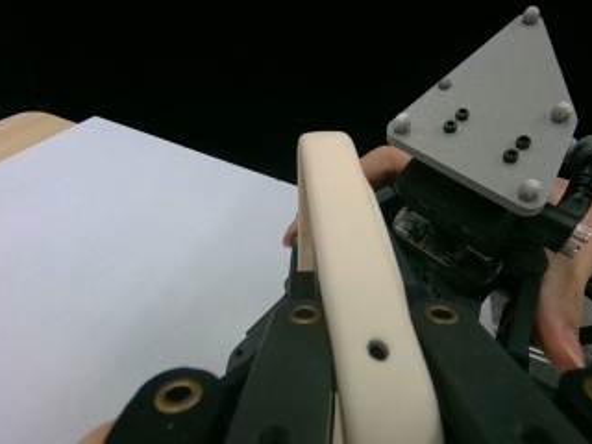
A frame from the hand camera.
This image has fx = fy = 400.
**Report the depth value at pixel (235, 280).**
Looks like 0.349 m.

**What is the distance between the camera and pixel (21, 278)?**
The depth is 0.310 m.

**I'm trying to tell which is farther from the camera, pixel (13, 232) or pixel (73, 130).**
It would be pixel (73, 130).

